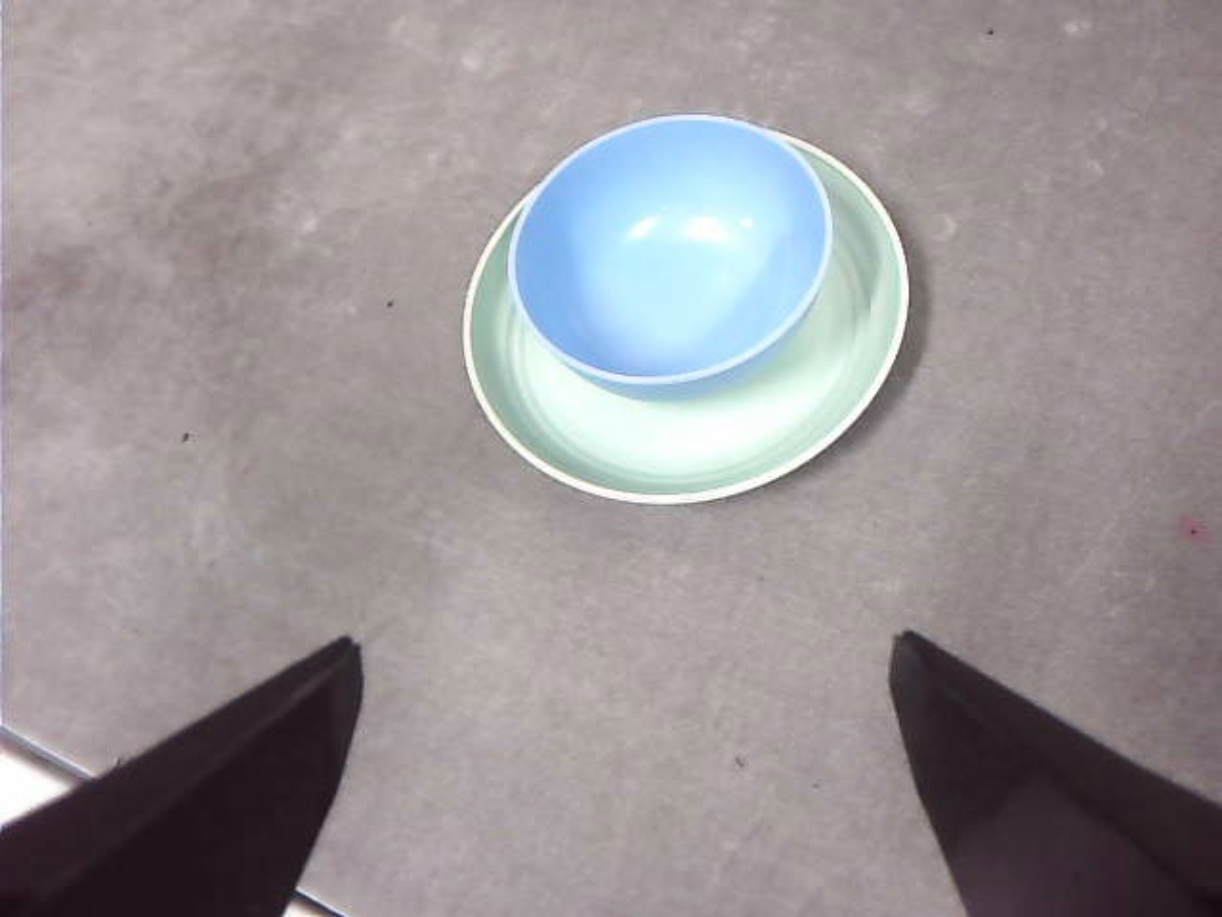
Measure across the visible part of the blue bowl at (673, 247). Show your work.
True size ~ 13.5 cm
Edge pixels: (538, 333), (809, 164)
Size in the image = sqrt((809 - 538)**2 + (333 - 164)**2) = 319 px
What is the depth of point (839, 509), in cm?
35.8
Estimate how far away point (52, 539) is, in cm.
42.9
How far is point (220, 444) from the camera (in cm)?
43.3
